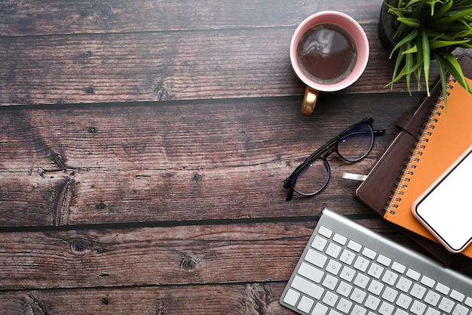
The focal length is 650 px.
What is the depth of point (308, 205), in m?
0.769
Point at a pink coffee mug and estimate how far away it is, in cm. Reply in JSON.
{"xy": [358, 60], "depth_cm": 72.8}
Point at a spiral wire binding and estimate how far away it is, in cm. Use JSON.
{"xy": [417, 152], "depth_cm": 74.0}
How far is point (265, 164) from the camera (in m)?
0.769
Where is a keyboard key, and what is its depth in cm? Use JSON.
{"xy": [308, 287], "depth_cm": 75.7}
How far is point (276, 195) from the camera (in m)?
0.770
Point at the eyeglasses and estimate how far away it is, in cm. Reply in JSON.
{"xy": [319, 162], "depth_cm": 76.6}
